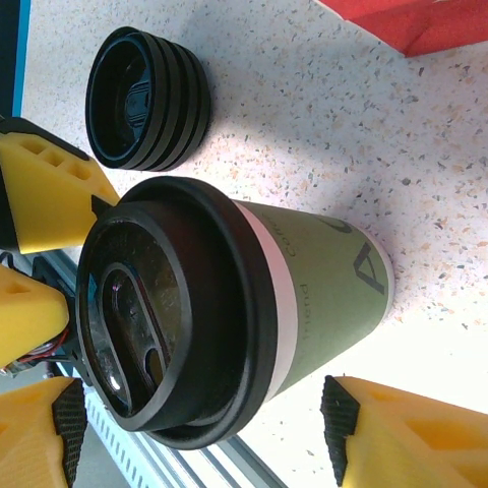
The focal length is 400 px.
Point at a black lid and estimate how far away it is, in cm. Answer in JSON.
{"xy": [176, 302], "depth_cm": 10.3}
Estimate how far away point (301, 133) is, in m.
0.222
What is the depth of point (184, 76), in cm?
25.0
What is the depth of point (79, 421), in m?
0.091
